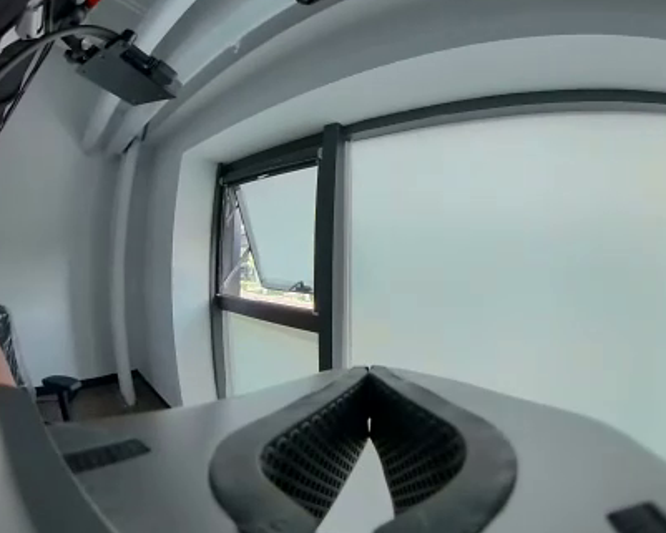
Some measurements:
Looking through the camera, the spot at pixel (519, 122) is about 65 cm away.
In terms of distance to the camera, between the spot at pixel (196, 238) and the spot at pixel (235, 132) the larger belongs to the spot at pixel (196, 238).
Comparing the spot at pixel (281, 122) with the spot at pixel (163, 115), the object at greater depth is the spot at pixel (163, 115).
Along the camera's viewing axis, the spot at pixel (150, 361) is 173 cm out.
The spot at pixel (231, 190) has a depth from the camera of 148 cm.
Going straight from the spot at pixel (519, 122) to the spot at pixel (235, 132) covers 120 cm.
